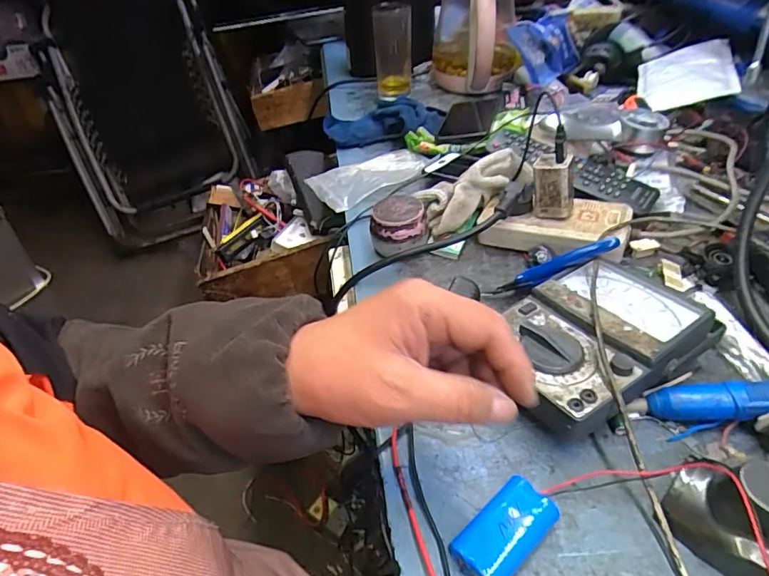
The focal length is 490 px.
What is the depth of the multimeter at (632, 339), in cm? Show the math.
Edges: (530, 416), (692, 300)
Actual size parallel to the image plane ≈ 16.3 cm
Apparent size = √((692 - 530)² + (416 - 300)²) = 199 px
Depth = focal length · actual size / apparent size = 490 · 16.3 / 199 = 40.1 cm
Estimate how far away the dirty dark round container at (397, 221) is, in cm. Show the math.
Edges: (394, 194), (394, 254)
Actual size parallel to the image plane ≈ 6.5 cm
Apparent size = 254 - 194 = 60 px
Depth = focal length · actual size / apparent size = 490 · 6.5 / 60 = 53.1 cm
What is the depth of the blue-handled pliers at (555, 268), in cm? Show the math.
Edges: (491, 294), (618, 237)
Actual size parallel to the image plane ≈ 12.8 cm
Apparent size = √((618 - 491)² + (294 - 237)²) = 139 px
Depth = focal length · actual size / apparent size = 490 · 12.8 / 139 = 45.1 cm
